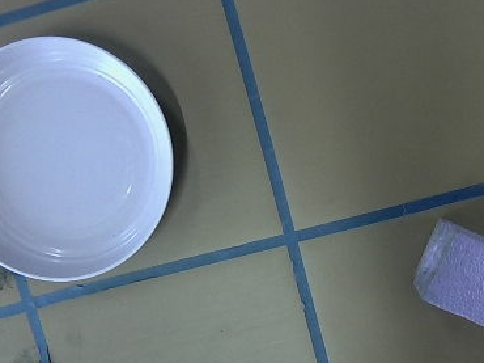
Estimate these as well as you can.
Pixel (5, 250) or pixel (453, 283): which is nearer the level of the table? Of pixel (5, 250) and pixel (453, 283), pixel (5, 250) is lower.
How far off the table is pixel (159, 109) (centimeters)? Pixel (159, 109) is 2.8 cm above the table.
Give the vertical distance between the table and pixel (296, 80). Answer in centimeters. Pixel (296, 80) is 0.0 cm above the table.
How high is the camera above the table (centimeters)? The lens's height over the table is 50.4 cm.
